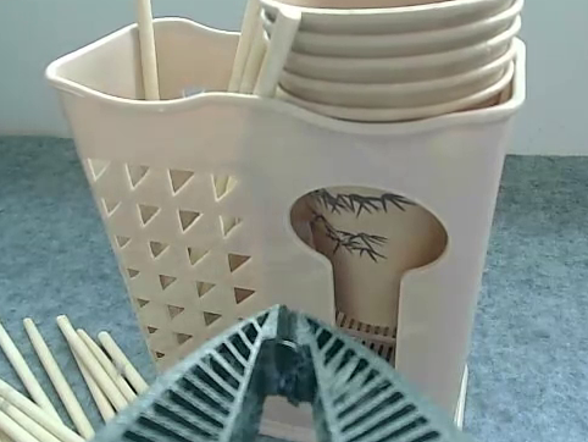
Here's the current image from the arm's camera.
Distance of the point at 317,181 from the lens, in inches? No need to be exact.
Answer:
6 inches
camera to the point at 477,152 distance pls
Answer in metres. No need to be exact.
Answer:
0.14 metres
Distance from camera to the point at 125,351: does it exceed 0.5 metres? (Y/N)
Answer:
N
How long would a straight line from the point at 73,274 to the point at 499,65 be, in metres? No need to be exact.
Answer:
0.29 metres
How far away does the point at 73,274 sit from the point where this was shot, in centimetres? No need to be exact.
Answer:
35 centimetres
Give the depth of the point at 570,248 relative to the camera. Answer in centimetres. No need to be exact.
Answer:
34 centimetres
